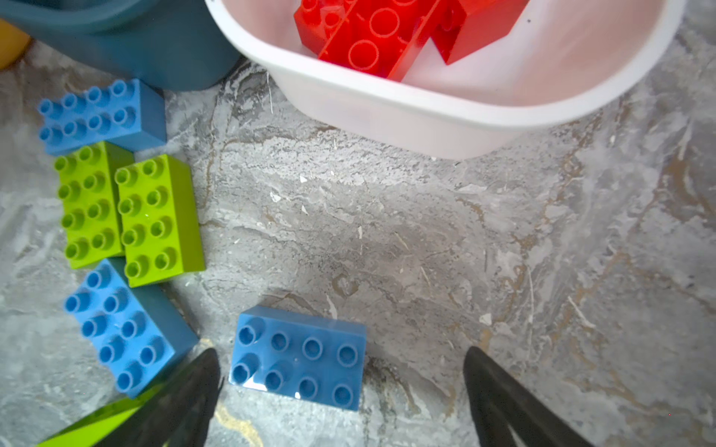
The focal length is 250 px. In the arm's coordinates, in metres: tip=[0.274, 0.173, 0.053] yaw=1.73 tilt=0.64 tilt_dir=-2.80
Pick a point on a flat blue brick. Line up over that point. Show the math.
Flat blue brick: at (298, 356)
Where the gripper would land: (344, 343)
Offset right in the picture ~ -0.022 m
Offset up in the picture ~ -0.007 m
Picture right, in the arm's axes = (cos(yaw), sin(yaw)) = (cos(1.73), sin(1.73)) = (-0.159, 0.987)
Picture up, in the arm's axes = (-sin(yaw), cos(yaw)) = (-0.987, -0.159)
Move = offset right * picture right + offset up * picture up = -0.022 * (-0.159, 0.987) + (-0.007) * (-0.987, -0.159) = (0.010, -0.021) m
Goal = tip + move = (0.274, 0.173) + (0.010, -0.021) = (0.284, 0.152) m
Distance to move = sqrt(0.010**2 + (-0.021)**2) = 0.023 m
Lined up already (within 0.02 m)? 0.023 >= 0.02, so no
